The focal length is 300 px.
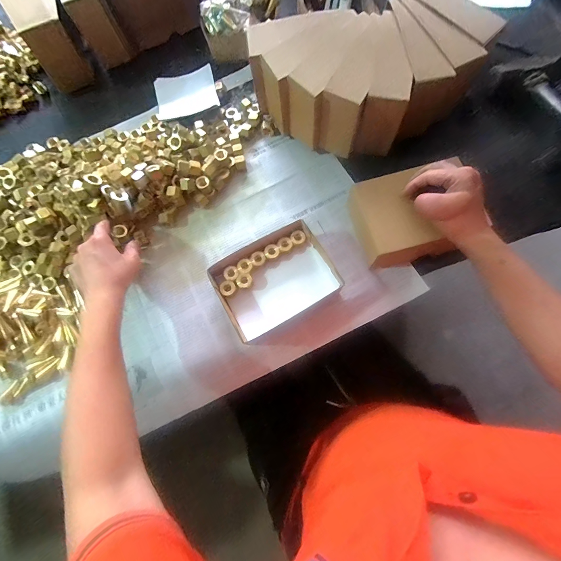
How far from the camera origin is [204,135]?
0.503m

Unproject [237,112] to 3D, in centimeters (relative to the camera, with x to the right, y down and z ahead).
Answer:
(-7.8, -30.3, 53.5)

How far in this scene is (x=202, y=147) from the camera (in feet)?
1.594

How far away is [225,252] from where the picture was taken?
0.471 m

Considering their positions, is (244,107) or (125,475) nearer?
(125,475)

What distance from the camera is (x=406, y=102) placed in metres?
0.395

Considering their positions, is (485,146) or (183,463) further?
(183,463)

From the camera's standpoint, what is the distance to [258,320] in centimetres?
42.3

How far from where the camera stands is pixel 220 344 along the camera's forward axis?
1.423 feet

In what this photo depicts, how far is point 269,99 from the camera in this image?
1.592 ft

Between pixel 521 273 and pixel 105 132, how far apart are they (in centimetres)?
69.1

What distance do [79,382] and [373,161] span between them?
0.523m

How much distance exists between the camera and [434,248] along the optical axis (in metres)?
0.431

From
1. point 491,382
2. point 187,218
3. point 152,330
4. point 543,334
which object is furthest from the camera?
point 491,382

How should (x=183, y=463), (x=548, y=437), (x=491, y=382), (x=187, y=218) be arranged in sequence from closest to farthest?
(x=548, y=437)
(x=187, y=218)
(x=183, y=463)
(x=491, y=382)

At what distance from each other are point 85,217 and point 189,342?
9.36 inches

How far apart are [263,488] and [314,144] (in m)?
0.590

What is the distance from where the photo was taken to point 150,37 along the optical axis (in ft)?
1.970

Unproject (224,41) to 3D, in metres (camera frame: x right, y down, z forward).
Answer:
(-0.106, -0.451, 0.560)

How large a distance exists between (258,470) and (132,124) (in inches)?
26.43

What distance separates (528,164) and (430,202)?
30.3 centimetres

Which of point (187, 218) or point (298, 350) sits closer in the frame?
point (298, 350)

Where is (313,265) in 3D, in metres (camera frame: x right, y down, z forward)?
(0.049, -0.022, 0.435)
